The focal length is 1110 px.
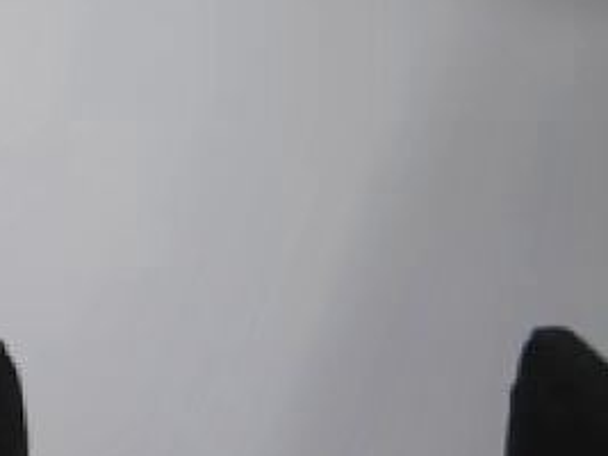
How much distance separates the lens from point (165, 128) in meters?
0.350

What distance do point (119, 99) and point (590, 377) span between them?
0.859ft

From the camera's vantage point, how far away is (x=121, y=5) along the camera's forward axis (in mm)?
345

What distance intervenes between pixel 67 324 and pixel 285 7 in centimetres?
12.2

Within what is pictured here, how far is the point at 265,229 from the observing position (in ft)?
1.167

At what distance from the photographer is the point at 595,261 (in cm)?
36.2

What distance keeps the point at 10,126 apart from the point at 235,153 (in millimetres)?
71

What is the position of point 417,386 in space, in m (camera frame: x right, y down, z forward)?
(0.037, 0.051, 0.365)

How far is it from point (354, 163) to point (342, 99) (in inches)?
0.81

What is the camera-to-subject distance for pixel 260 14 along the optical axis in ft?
1.139

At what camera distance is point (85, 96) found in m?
0.348

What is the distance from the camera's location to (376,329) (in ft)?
1.187

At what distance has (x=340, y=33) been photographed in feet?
1.145

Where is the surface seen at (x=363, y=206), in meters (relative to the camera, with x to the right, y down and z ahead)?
(0.019, -0.007, 0.356)

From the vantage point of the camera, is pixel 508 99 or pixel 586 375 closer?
pixel 586 375

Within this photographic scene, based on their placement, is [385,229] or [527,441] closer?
[527,441]

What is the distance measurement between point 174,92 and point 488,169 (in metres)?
0.103

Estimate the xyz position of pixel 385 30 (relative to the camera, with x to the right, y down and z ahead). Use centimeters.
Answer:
(2.6, -6.2, 35.0)

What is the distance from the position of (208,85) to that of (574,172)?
0.120 metres

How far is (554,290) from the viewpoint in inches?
14.28
